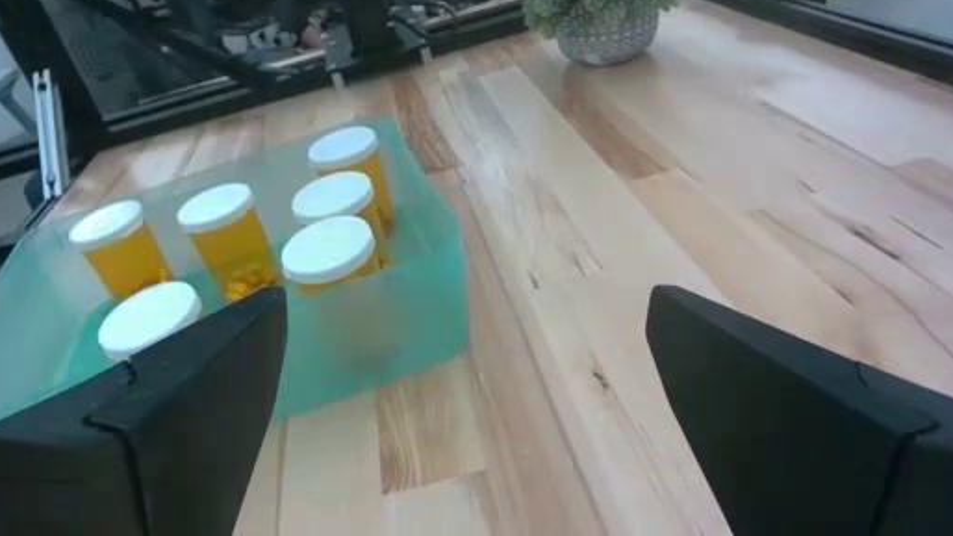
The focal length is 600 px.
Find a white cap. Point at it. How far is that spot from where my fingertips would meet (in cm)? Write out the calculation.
Where the fingertips would meet: pixel (472, 308), depth ≈ 10.9 cm
White cap: pixel (329, 247), depth ≈ 27.5 cm
Ahead = object depth - fingertip depth = 27.5 - 10.9 = 16.6 cm
Right of the fingertips ≈ -4.9 cm
Down from the fingertips ≈ 0.0 cm
Total distance = √(ahead² + right² + down²) = √(16.6² + (-4.9)² + 0.0²) = 17.3 cm
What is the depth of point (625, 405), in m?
0.249
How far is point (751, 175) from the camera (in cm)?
36.4
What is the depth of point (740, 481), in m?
0.081
